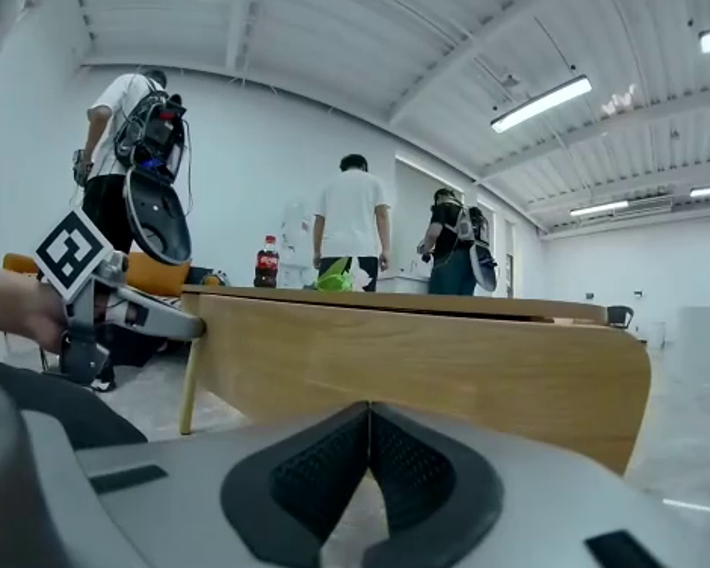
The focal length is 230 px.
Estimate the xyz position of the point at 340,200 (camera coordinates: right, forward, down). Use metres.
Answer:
(-0.102, 1.516, -0.571)

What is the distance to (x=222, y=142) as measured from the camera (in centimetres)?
193.2

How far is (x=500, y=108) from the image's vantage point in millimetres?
2044

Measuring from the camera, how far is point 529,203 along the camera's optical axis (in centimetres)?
398.4

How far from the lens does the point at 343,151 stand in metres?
2.47

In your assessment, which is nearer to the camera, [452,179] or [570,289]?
[452,179]

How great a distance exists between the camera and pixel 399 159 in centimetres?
296.3

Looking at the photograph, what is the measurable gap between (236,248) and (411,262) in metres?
2.03

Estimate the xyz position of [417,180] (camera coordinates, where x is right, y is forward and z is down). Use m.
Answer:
(0.890, 3.094, -1.515)

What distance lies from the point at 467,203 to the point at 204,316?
4.16 m

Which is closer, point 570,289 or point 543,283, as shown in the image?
point 570,289

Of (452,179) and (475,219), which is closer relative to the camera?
(475,219)

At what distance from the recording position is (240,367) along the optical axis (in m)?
0.21

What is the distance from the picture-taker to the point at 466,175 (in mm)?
3433

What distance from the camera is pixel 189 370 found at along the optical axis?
1.946 ft

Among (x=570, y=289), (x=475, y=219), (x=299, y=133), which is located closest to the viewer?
(x=475, y=219)

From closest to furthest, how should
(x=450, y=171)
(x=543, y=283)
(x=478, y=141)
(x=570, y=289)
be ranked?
(x=478, y=141) < (x=450, y=171) < (x=570, y=289) < (x=543, y=283)

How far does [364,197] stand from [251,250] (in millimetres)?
1178

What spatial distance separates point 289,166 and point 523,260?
481.4cm

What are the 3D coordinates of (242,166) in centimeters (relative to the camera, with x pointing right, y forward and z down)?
(-110.8, 201.4, -114.1)

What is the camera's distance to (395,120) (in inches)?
95.58

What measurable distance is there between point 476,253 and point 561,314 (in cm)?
188.0

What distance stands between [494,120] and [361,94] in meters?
1.56
